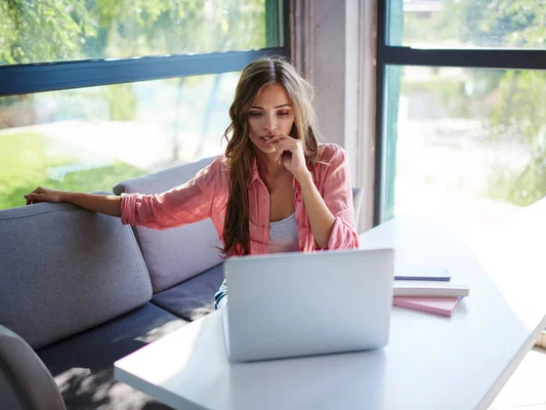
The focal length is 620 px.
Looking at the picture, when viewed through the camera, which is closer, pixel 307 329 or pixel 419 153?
pixel 307 329

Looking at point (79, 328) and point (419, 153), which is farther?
point (419, 153)

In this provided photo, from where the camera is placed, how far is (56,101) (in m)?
2.41

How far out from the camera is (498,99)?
2.90 m

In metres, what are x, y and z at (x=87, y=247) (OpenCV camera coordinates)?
(-0.62, 0.14, 2.10)

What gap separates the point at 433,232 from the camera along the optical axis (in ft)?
6.83

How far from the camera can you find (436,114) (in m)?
3.14

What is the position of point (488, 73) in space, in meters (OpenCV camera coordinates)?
(1.00, -0.61, 2.89)

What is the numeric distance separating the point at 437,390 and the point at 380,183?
2.25m

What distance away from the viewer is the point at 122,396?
173cm

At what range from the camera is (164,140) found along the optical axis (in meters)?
2.90

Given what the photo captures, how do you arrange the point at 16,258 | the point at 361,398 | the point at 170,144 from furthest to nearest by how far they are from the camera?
the point at 170,144 → the point at 16,258 → the point at 361,398

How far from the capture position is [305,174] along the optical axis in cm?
187

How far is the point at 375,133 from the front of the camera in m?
3.36

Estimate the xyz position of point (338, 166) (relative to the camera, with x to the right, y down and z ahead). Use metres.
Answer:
(0.21, -0.12, 2.02)

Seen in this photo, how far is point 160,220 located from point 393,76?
1679mm

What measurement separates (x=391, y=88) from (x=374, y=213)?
0.68 metres

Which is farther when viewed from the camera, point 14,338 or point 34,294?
point 34,294

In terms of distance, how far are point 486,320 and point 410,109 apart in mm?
1943

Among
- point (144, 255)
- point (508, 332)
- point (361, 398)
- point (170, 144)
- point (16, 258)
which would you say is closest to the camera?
point (361, 398)

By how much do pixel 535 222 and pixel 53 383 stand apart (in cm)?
164

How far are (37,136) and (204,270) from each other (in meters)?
0.83

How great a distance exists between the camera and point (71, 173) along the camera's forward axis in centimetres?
253
